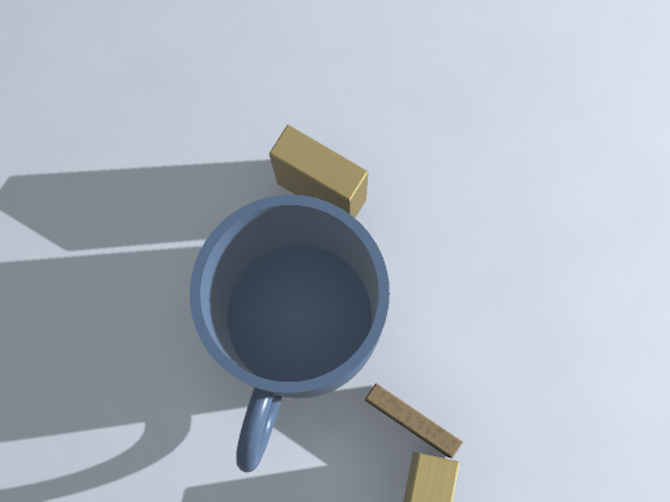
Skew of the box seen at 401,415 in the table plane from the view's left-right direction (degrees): 34 degrees
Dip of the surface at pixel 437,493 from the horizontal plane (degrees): 0 degrees
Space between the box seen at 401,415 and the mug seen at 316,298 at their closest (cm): 1.0 cm
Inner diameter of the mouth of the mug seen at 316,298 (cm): 8.2 cm
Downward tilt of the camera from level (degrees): 80 degrees
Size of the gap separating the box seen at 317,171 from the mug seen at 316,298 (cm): 1.3 cm
